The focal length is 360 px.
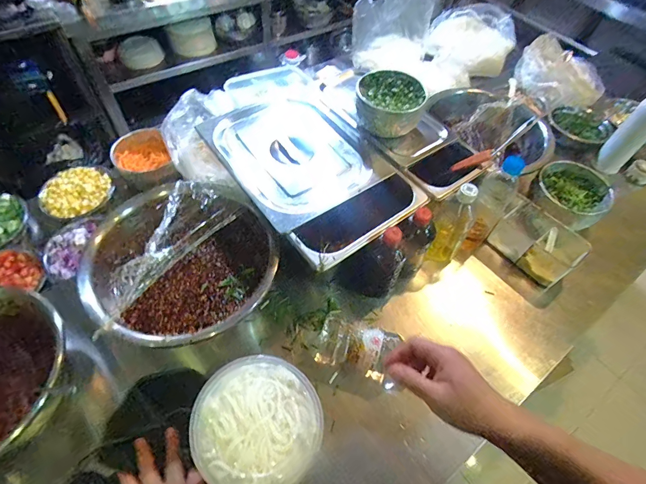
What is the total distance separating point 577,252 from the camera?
72.4 centimetres

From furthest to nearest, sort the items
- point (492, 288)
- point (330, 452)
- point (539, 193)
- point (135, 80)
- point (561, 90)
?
point (135, 80), point (561, 90), point (539, 193), point (492, 288), point (330, 452)

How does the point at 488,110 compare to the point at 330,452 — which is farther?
the point at 488,110

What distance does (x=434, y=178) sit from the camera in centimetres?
88.6

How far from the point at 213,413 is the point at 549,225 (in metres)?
0.71

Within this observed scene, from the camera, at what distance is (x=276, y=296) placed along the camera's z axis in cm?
68.3

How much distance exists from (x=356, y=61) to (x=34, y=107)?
4.160 feet

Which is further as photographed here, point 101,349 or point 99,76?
point 99,76

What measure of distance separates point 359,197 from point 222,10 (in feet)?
5.69

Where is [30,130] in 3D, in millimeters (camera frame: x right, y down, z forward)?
(-1160, -443, 1443)

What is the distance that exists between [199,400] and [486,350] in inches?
19.59

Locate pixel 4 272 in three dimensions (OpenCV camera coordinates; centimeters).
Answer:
(-64.4, 6.1, 73.6)

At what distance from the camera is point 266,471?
437mm

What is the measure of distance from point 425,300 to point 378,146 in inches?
12.24

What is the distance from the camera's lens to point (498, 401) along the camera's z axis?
39.5cm

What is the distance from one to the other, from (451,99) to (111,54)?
5.476 feet

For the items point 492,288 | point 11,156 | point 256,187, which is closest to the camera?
point 256,187

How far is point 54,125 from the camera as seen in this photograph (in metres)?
1.49

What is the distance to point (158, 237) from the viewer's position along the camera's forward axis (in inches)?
23.65

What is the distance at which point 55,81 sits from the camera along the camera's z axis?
1.45m

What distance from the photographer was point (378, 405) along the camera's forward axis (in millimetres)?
581

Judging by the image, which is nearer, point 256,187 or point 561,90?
point 256,187

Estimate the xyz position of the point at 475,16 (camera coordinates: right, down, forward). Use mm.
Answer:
(606, -895, 1447)
